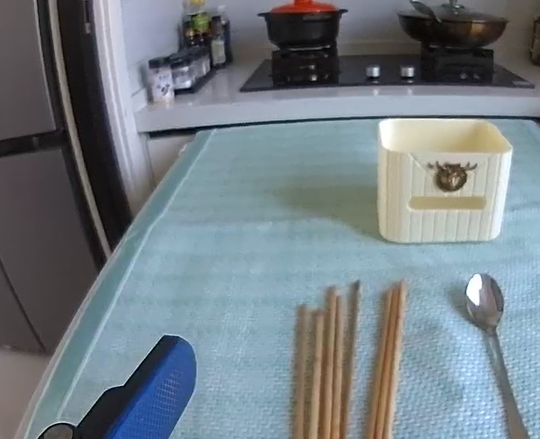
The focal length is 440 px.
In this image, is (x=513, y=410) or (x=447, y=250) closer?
(x=513, y=410)

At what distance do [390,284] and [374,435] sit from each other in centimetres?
19.7

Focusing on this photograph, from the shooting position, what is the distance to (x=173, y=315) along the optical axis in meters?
0.476

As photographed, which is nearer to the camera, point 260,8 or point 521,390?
point 521,390

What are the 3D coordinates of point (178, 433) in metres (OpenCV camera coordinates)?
(-0.086, 0.178, 0.339)

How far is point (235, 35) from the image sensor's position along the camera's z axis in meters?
1.418

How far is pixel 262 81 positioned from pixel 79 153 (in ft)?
1.631

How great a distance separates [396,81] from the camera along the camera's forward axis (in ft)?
3.295

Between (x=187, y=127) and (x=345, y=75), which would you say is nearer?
(x=187, y=127)

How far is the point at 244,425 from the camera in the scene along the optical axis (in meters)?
0.340

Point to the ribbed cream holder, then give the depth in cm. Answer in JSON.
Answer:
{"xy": [444, 190], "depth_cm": 48.4}

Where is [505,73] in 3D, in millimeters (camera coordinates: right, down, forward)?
(633, -411, 1045)

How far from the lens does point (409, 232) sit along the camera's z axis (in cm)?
52.3

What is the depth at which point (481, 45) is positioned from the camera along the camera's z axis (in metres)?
1.025

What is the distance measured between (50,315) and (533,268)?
4.527ft

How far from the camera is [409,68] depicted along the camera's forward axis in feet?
3.292

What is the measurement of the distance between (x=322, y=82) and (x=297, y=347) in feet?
2.589

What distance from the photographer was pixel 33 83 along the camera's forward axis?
0.933 meters
